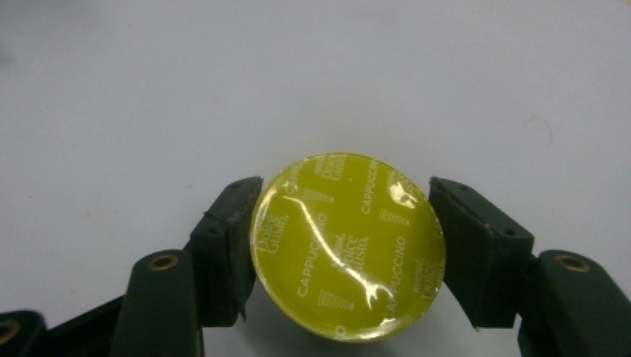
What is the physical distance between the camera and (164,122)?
0.147m

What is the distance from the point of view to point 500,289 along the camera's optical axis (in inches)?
2.66

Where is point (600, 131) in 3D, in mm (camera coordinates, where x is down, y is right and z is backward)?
(-25, 152, -171)

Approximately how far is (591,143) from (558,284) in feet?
0.500

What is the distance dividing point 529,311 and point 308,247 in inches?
1.81

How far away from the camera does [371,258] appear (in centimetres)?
7.0

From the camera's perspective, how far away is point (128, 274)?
110 millimetres

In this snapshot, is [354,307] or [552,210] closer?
[354,307]

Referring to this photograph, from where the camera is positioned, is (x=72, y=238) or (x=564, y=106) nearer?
(x=72, y=238)

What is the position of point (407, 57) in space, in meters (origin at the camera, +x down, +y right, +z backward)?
(-0.071, 0.054, -0.189)

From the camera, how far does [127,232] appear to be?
118 millimetres

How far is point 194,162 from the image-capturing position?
137 mm

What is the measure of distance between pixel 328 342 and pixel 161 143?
0.105 meters

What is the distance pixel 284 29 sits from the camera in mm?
193

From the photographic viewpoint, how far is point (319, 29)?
0.196 m

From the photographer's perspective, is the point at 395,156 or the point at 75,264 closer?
the point at 75,264

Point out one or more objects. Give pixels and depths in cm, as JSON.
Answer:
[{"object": "yellow-lidded coffee capsule", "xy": [346, 246], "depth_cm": 7.1}]
